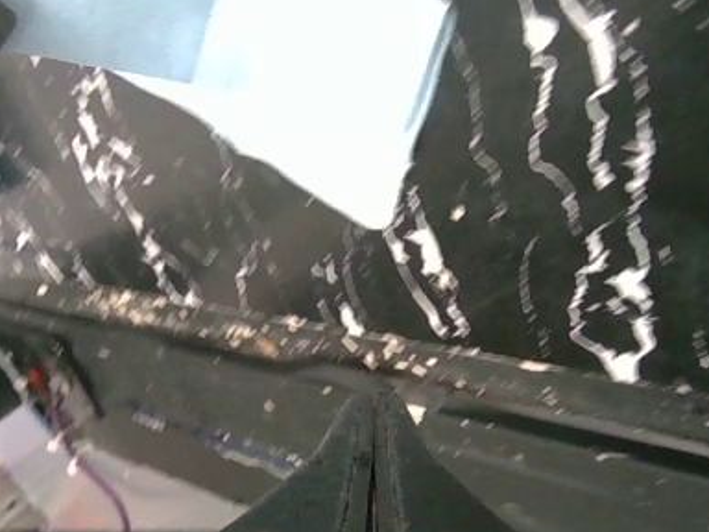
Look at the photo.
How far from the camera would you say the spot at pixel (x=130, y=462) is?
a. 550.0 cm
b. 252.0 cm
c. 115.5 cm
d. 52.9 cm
d
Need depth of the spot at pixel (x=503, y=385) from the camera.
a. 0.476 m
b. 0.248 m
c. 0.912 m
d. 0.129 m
b
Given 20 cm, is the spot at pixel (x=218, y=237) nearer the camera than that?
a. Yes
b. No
b
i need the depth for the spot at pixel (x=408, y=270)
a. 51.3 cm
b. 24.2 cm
b
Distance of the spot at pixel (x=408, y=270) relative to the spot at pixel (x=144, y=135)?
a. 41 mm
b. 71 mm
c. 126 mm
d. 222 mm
c
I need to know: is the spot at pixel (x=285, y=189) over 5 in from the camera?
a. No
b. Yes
b
